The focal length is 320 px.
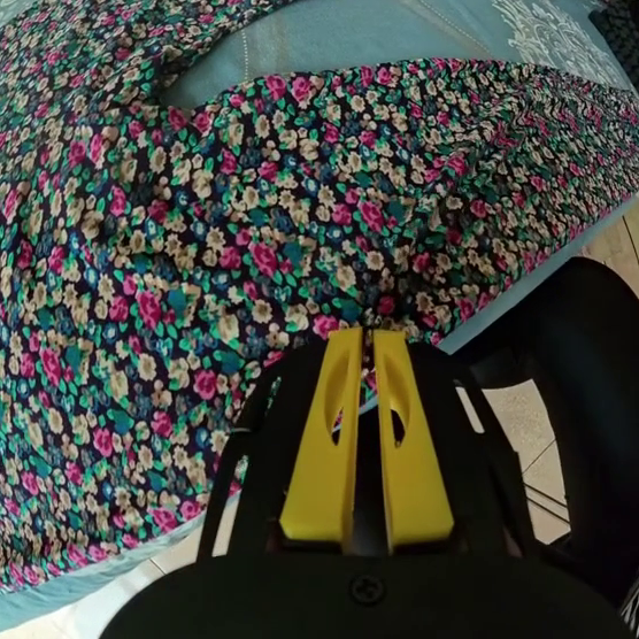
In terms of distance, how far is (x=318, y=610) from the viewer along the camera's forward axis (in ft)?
0.134

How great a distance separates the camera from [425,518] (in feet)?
0.193

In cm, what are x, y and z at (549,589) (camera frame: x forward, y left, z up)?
(3.5, -4.0, -4.8)

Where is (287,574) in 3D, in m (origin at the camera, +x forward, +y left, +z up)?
(0.047, 0.007, -0.045)

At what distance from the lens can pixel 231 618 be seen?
40mm

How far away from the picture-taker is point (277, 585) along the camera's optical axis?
1.79 inches

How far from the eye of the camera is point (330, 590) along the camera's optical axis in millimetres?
44

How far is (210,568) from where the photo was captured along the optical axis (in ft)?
0.160

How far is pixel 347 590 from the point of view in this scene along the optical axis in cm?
4.3

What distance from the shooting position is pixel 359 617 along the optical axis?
0.128 feet

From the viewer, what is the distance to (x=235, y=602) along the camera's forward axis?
43 millimetres
